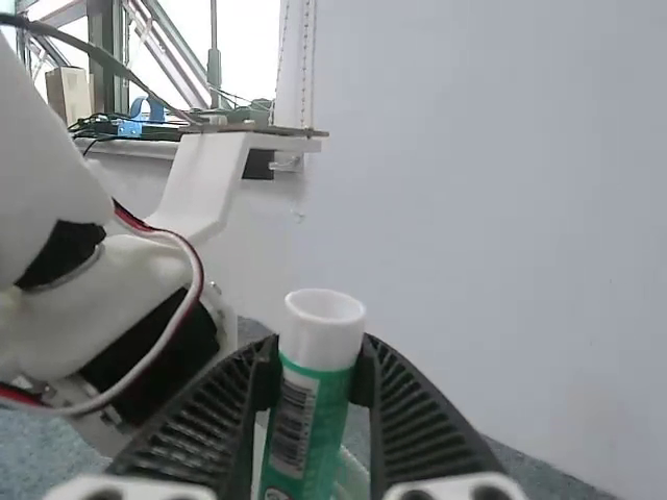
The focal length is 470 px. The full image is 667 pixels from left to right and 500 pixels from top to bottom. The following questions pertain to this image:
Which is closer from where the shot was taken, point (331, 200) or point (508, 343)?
point (508, 343)

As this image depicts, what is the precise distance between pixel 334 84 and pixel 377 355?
49.2cm

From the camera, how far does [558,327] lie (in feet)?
1.275

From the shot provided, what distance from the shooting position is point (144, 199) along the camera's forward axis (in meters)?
0.861

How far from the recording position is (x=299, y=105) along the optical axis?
594 millimetres

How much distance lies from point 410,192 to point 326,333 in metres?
0.392

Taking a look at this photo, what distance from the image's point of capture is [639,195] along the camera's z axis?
34.4 centimetres

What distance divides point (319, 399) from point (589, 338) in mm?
330

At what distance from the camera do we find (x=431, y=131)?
466mm

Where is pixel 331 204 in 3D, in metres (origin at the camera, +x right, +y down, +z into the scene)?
(-0.013, -0.055, 0.561)

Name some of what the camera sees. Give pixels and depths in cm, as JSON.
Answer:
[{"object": "green glue stick", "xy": [303, 407], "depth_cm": 11.2}, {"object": "white wall", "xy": [500, 208], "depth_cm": 41.8}]

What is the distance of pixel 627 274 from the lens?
1.150 ft

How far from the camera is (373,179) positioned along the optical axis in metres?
0.517

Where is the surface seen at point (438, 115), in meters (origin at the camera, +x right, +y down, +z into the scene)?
(0.093, -0.133, 0.461)

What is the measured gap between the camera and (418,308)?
0.483 metres

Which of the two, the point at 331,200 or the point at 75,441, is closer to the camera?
the point at 75,441

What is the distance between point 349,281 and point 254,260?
17.9 cm

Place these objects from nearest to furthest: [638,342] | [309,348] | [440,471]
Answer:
[440,471] → [309,348] → [638,342]
